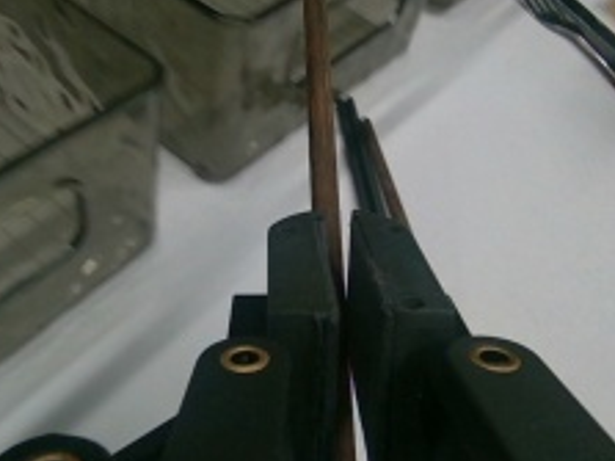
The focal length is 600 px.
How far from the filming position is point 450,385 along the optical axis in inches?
2.75

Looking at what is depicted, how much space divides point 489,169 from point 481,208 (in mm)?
26

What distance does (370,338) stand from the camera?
0.273 feet

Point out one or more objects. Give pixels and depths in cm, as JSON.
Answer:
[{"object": "single brown chopstick", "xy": [324, 100], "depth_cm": 14.3}]

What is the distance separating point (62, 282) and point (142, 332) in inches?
1.29

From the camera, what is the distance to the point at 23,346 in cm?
18.8

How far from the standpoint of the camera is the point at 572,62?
349 millimetres

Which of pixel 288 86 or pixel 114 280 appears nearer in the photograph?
pixel 114 280

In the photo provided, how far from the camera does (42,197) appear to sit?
14.8 centimetres

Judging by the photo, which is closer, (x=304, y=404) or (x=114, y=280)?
(x=304, y=404)

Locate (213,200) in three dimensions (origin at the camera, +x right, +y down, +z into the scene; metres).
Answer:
(-0.038, -0.012, 0.238)

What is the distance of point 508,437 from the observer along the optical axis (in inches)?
2.33

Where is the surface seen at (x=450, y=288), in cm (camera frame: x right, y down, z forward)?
(5.5, 2.2, 23.7)

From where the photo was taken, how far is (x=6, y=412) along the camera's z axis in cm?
17.6

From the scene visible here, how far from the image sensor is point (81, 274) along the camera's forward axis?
18.9 cm

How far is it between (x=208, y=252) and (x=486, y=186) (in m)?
0.13

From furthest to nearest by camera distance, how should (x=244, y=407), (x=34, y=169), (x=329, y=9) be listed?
(x=329, y=9) > (x=34, y=169) > (x=244, y=407)

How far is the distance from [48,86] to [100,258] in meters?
0.07
